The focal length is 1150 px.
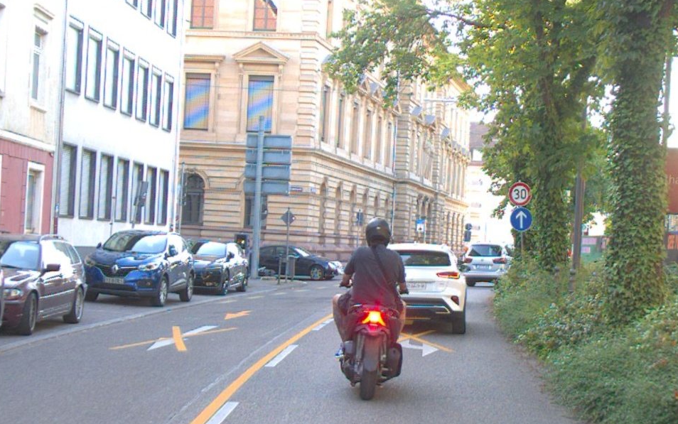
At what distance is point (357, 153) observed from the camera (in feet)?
221

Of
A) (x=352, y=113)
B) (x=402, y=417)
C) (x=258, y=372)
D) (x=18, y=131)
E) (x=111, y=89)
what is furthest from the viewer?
(x=352, y=113)

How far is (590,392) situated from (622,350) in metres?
0.48

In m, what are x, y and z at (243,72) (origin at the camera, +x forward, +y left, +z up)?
(58.13, 4.79, 6.67)

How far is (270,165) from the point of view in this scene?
145ft

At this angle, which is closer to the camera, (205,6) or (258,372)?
(258,372)

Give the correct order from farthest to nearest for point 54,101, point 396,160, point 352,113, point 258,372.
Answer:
point 396,160 > point 352,113 > point 54,101 > point 258,372

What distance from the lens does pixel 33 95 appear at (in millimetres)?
30363

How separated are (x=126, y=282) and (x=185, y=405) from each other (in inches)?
589

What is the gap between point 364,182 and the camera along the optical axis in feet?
227

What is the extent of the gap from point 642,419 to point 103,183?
3029 cm

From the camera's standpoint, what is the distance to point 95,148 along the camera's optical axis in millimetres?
35757

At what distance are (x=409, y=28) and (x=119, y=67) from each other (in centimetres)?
1369

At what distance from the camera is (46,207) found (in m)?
31.6

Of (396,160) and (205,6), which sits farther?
(396,160)

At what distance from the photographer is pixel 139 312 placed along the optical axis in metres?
22.9

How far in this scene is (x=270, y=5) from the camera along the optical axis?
2617 inches

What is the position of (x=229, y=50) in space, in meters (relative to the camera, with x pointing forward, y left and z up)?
(58.42, 5.50, 7.76)

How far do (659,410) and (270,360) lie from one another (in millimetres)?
6662

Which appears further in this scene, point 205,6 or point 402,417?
point 205,6

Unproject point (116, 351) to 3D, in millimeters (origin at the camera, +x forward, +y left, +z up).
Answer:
(15140, 2919, -1750)

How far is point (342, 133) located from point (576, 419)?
54.7 metres

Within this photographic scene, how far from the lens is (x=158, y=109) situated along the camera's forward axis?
43.3m
